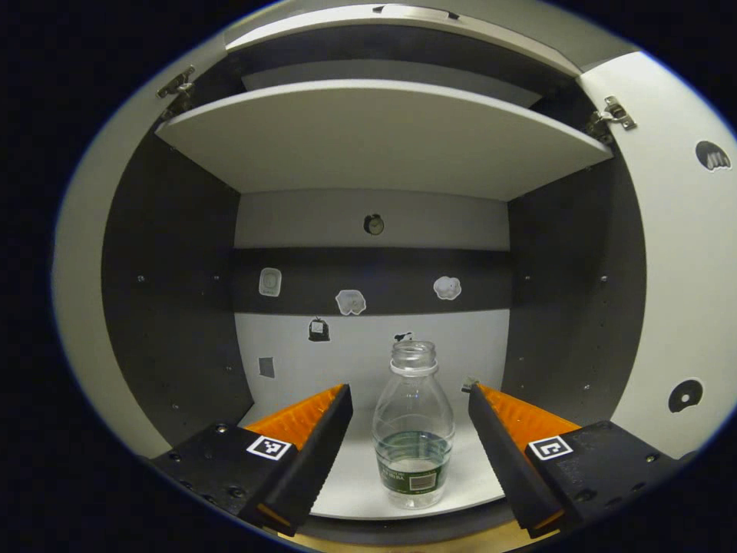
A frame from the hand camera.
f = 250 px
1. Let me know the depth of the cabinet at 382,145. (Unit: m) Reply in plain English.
From the viewpoint of this photo, the cabinet at 382,145 is 0.231 m away.
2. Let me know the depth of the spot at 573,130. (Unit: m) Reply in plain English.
From the viewpoint of this photo, the spot at 573,130 is 0.134 m away.
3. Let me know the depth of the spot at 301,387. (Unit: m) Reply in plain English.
From the viewpoint of this photo, the spot at 301,387 is 0.372 m away.
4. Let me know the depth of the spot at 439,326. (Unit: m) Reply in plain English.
From the viewpoint of this photo, the spot at 439,326 is 0.372 m away.
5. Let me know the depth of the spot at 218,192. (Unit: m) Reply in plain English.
From the viewpoint of this photo, the spot at 218,192 is 0.291 m away.
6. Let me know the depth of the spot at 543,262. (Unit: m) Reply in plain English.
From the viewpoint of this photo, the spot at 543,262 is 0.284 m away.
